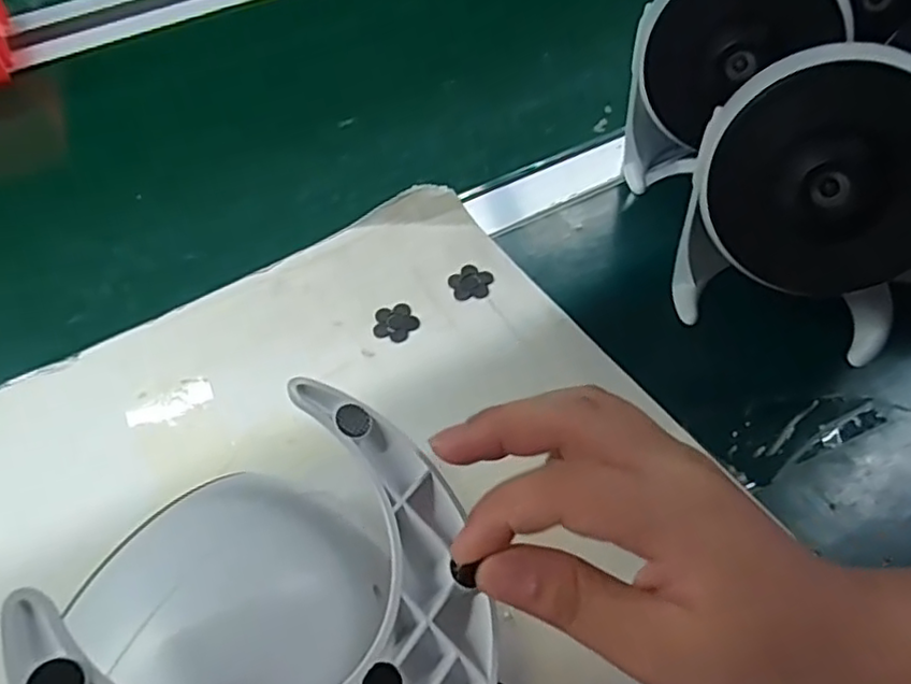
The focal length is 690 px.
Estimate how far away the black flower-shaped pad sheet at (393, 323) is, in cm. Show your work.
Opposite edges: (375, 325), (420, 324)
Actual span ≈ 2.6 cm
Apparent span = √((420 − 375)² + (325 − 324)²) = 45 px
Depth = focal length × actual span / apparent span = 690 × 2.6 / 45 = 39.9 cm
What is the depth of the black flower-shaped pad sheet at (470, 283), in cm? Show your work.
Opposite edges: (447, 281), (493, 281)
Actual span ≈ 2.8 cm
Apparent span = 493 − 447 = 46 px
Depth = focal length × actual span / apparent span = 690 × 2.8 / 46 = 42.0 cm
